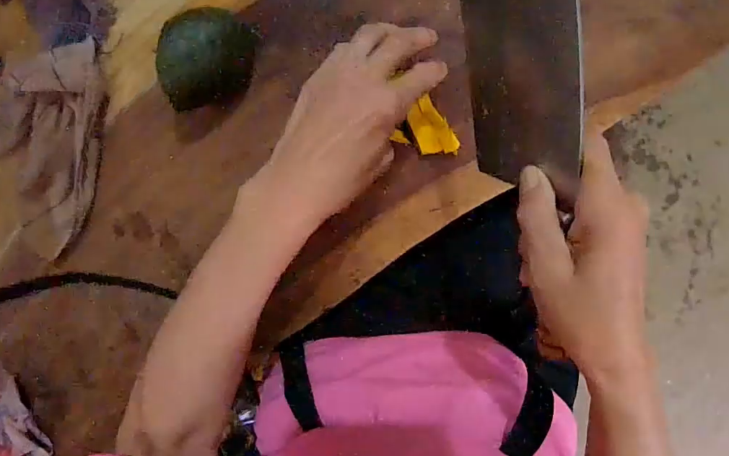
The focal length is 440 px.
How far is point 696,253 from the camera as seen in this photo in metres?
0.937

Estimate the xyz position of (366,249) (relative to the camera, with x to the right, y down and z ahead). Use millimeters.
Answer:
(2, 19, 381)

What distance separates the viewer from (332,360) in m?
0.376

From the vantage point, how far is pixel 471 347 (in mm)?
375

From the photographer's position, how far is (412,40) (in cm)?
27.8

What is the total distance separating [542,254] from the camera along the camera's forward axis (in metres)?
0.207

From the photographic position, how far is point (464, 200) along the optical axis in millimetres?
372

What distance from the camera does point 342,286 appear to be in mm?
386

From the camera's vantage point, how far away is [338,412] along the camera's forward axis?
0.343 metres

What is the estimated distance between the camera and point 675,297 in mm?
959

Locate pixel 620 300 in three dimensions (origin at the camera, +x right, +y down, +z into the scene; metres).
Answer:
(0.124, 0.036, 0.188)
